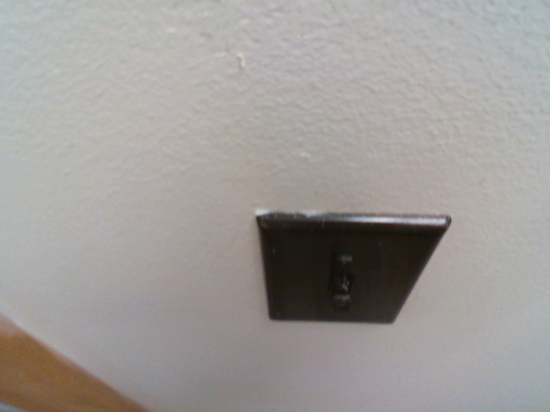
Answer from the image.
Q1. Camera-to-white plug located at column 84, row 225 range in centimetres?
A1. I'd need a view that shows the white plug, and this one doesn't.

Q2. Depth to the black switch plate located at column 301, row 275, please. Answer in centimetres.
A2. about 22.5 centimeters

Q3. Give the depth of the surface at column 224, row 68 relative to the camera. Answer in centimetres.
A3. about 14.0 centimeters

